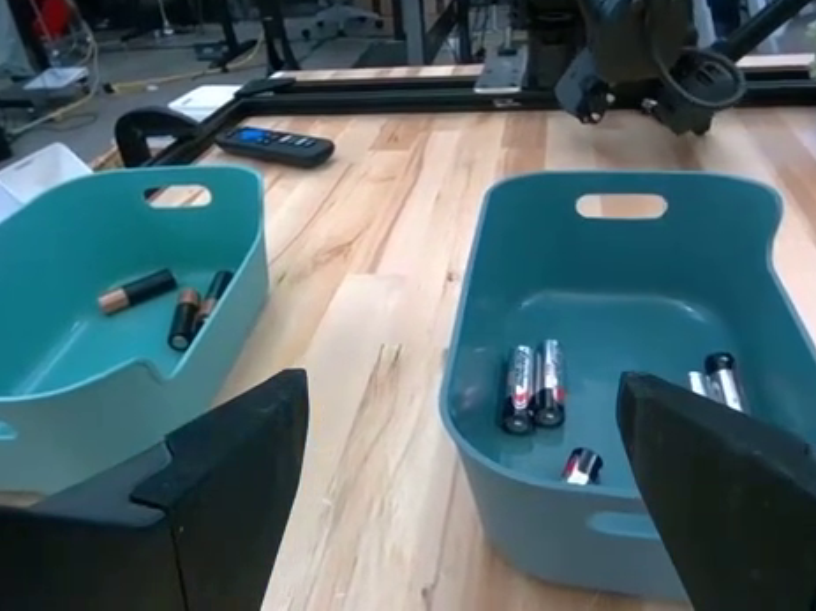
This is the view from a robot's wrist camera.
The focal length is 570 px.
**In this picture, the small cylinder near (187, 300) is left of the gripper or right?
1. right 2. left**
2

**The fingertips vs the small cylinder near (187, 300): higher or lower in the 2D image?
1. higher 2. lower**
2

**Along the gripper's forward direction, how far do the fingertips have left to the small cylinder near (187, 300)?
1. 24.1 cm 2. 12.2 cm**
1

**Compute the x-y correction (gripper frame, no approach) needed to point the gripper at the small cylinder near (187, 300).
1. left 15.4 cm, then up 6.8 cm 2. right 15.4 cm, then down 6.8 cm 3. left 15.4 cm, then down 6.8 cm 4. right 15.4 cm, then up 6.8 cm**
3

